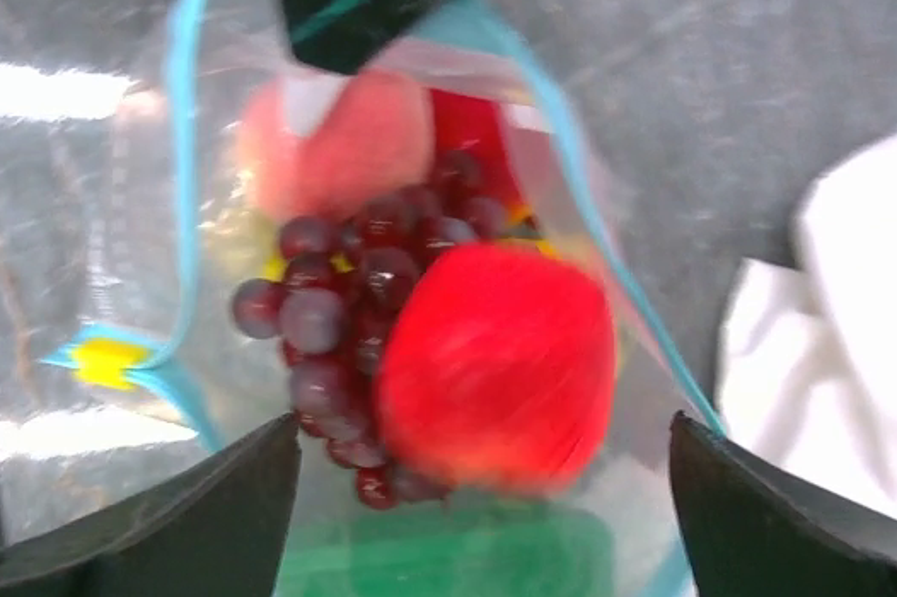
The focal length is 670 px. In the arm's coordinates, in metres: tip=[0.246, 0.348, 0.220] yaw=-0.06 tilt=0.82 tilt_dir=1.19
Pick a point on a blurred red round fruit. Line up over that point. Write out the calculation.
Blurred red round fruit: at (495, 367)
Spot straight below the gripper: (461, 420)
Gap right in the picture ≈ 0.007 m
Gap up in the picture ≈ 0.013 m
Picture right, in the arm's axes = (cos(yaw), sin(yaw)) = (cos(-0.06), sin(-0.06)) = (0.998, -0.060)
Picture up, in the arm's axes = (-sin(yaw), cos(yaw)) = (0.060, 0.998)
Move = gap right × picture right + gap up × picture up = 0.007 × (0.998, -0.060) + 0.013 × (0.060, 0.998) = (0.008, 0.013) m
Target = tip + move = (0.246, 0.348) + (0.008, 0.013) = (0.254, 0.361) m
Distance to move = √(0.008² + 0.013²) = 0.015 m
Lined up before moving (within 0.02 m)? 0.015 < 0.02, so yes
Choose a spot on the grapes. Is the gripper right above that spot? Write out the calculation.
Grapes: at (328, 324)
Spot straight below the gripper: (461, 420)
Gap right in the picture ≈ -0.028 m
Gap up in the picture ≈ 0.022 m
Picture right, in the arm's axes = (cos(yaw), sin(yaw)) = (cos(-0.06), sin(-0.06)) = (0.998, -0.060)
Picture up, in the arm's axes = (-sin(yaw), cos(yaw)) = (0.060, 0.998)
Move = gap right × picture right + gap up × picture up = -0.028 × (0.998, -0.060) + 0.022 × (0.060, 0.998) = (-0.027, 0.024) m
Target = tip + move = (0.246, 0.348) + (-0.027, 0.024) = (0.219, 0.372) m
Distance to move = √((-0.027)² + 0.024²) = 0.036 m
Lined up (within 0.02 m)? 0.036 ≥ 0.02, so no
